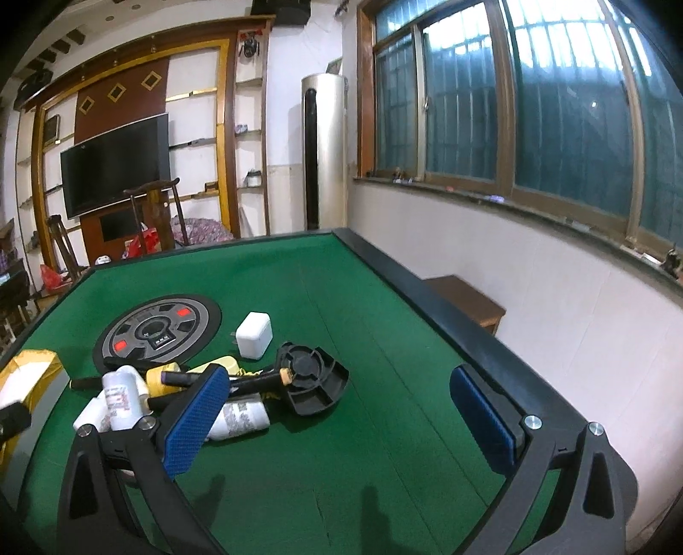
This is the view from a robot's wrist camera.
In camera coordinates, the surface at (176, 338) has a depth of 0.309 m.
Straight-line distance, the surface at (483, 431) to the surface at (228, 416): 0.178 m.
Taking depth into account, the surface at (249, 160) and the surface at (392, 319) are 2.153 m apart.
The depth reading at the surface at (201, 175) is 1.892 m.
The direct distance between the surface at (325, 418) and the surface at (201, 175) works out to 2.328 m.
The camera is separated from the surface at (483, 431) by 0.073 m.
